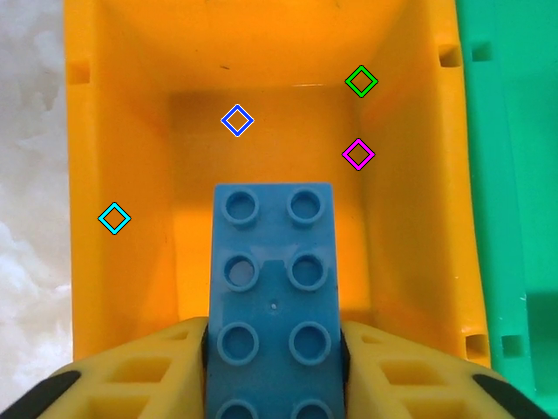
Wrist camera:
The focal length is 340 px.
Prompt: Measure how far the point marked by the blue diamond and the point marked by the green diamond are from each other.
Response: 64 mm

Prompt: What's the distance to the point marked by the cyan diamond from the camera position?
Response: 110 mm

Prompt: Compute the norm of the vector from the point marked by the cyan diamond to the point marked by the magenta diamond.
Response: 120 mm

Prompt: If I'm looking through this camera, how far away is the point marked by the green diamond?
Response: 165 mm

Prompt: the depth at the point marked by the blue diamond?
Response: 176 mm

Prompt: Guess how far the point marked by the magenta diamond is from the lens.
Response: 176 mm

